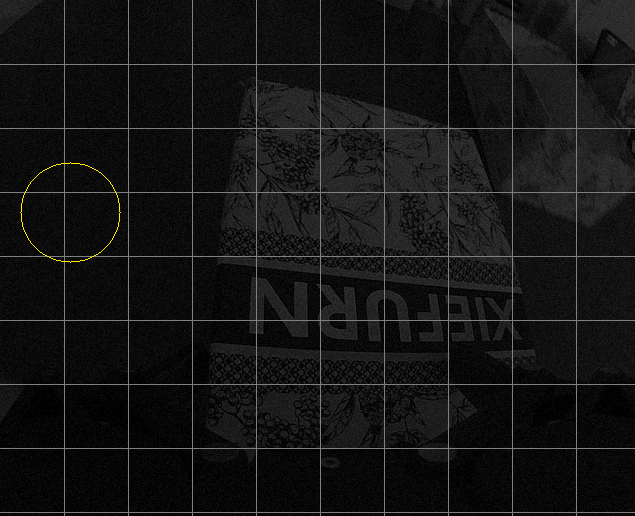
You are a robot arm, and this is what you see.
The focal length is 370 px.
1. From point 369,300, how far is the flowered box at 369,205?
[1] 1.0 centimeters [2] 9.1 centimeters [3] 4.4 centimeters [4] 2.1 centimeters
3
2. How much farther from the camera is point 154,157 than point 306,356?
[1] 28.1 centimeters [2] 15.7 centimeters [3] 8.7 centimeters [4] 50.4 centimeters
2
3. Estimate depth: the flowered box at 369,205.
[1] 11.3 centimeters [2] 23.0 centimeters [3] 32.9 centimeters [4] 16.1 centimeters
4
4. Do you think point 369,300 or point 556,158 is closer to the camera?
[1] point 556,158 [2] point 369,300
2
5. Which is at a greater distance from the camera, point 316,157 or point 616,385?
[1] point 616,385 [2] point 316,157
2
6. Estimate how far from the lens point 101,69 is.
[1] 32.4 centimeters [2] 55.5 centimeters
1
